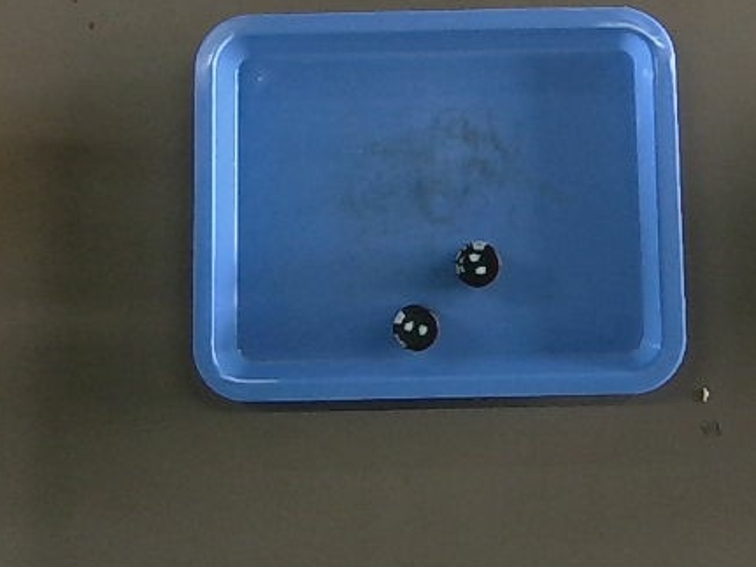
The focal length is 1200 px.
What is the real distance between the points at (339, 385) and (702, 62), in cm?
34.1
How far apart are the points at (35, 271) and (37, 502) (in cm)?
15.9
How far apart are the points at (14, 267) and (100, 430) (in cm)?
12.9
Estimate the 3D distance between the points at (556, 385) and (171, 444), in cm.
27.2
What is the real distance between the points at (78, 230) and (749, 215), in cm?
47.5
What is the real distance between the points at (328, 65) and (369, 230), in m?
0.121
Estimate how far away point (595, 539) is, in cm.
82.4
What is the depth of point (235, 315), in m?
0.835
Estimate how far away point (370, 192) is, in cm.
84.8
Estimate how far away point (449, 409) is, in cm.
83.1
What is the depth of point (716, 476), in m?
0.831
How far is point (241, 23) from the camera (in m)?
0.843
